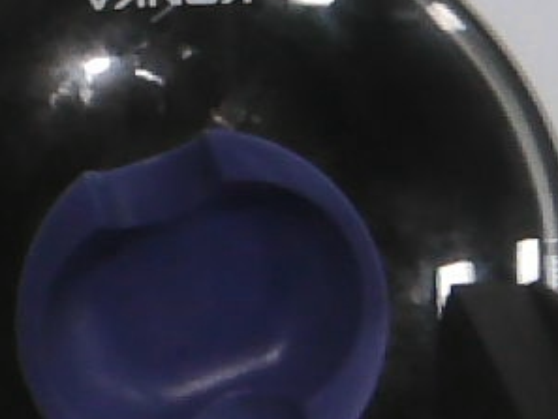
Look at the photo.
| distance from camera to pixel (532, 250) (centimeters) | 21 |
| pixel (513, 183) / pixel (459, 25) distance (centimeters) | 4 |
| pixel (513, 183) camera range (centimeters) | 21 |
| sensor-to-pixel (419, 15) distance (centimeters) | 20 |
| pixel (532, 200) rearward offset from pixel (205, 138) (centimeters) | 5 |
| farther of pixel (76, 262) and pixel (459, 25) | pixel (459, 25) |
